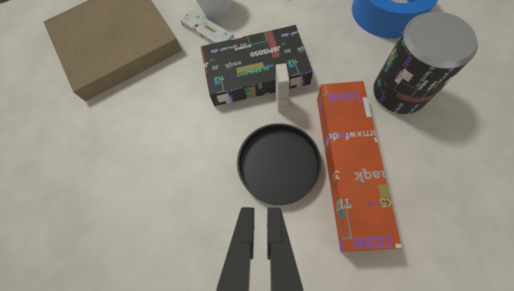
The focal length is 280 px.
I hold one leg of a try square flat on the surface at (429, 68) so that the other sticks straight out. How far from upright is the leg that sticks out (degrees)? 90°
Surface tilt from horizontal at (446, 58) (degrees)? 1°
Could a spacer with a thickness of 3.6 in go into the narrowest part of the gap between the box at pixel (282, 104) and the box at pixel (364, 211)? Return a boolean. false
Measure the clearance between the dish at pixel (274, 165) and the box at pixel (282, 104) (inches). 1.0 in
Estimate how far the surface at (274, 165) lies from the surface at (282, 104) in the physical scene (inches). 3.3 in
